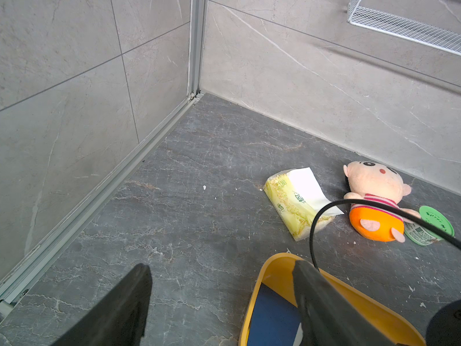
**What's the range from the camera to the yellow tissue pack?**
15.9 inches

**If you want to line up with the yellow tissue pack, is it a left or a right move?**
Right

